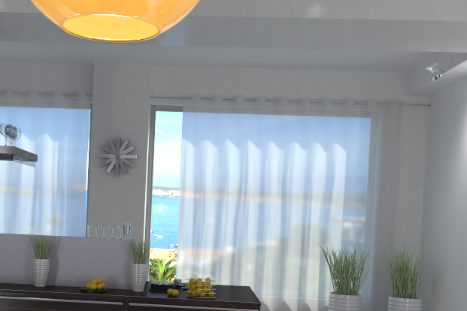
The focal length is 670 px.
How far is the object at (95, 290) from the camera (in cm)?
577.0
